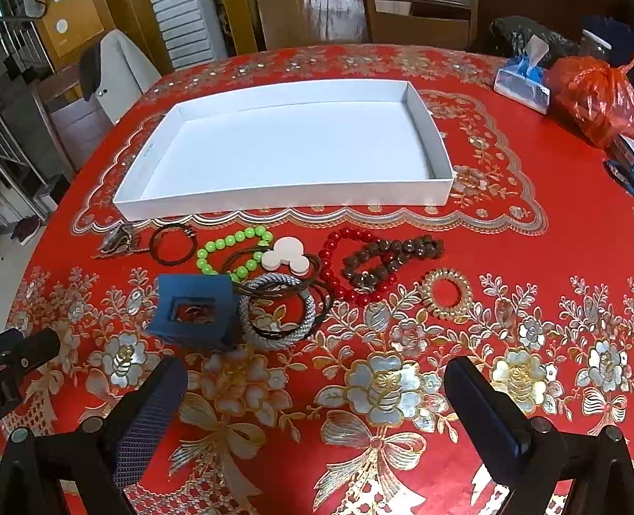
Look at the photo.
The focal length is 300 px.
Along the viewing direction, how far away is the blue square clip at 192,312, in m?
The blue square clip at 192,312 sits about 0.224 m away.
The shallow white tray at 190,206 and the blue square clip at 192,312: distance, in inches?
Looks like 4.2 in.
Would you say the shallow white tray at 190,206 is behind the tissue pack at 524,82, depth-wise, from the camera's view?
Nope
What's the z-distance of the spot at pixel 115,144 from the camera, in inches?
Its depth is about 16.1 in.
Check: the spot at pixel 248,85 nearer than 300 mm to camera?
Nope
